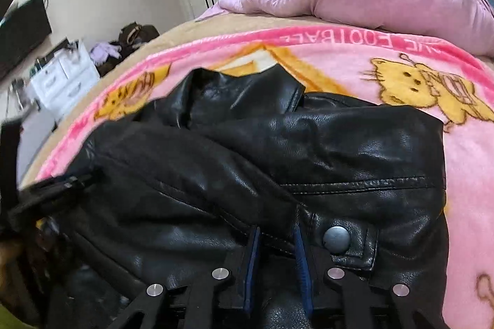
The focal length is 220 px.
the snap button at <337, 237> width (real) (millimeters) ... 15
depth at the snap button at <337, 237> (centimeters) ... 10.9
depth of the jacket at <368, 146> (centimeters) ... 13.3
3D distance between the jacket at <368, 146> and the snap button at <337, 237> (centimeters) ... 6.5
